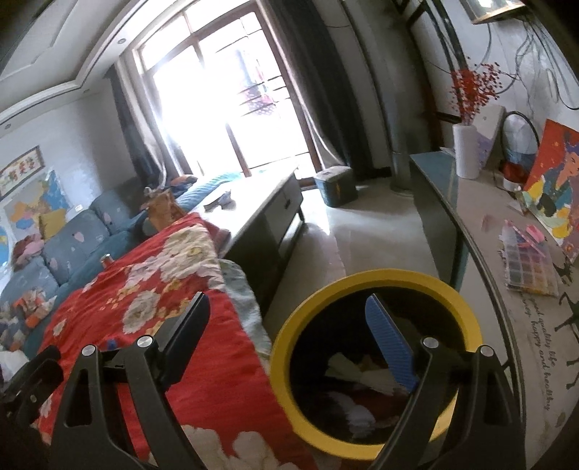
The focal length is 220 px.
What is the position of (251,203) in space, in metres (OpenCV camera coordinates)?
(-0.185, -0.180, 1.119)

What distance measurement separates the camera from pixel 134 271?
503 mm

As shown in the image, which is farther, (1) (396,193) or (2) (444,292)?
(1) (396,193)

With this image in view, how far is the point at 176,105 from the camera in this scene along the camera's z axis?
2.12m

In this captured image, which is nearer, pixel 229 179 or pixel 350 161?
pixel 350 161

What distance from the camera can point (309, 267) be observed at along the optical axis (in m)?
1.22

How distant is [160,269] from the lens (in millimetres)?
431

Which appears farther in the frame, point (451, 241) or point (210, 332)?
point (451, 241)

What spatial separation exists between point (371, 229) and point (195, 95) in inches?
92.98

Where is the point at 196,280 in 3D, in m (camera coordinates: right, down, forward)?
(-0.157, 0.072, 0.354)

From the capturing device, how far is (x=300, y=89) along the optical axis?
1.47 m

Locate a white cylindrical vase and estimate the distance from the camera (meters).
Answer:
(467, 152), 0.545 meters

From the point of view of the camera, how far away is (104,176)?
7.494 ft

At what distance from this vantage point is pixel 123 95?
1788 mm

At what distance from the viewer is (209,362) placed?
0.682 ft

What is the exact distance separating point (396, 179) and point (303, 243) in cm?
89.8

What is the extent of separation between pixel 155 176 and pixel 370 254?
2469 millimetres

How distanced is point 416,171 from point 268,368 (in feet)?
3.27
